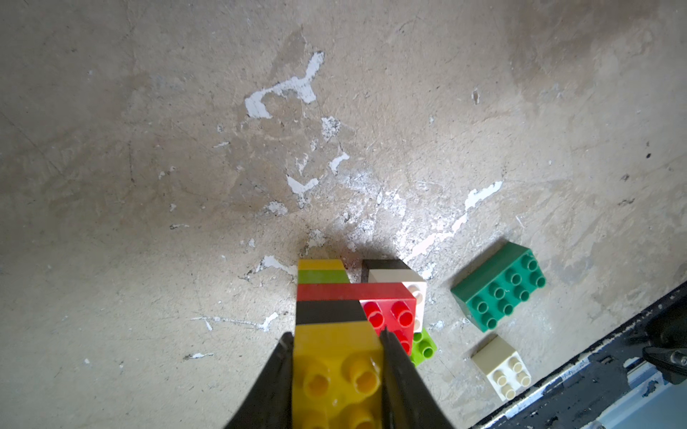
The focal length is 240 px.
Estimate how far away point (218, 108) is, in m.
0.152
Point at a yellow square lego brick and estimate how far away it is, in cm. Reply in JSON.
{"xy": [337, 350], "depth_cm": 8.1}
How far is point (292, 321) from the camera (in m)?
0.180
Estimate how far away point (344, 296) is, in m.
0.122
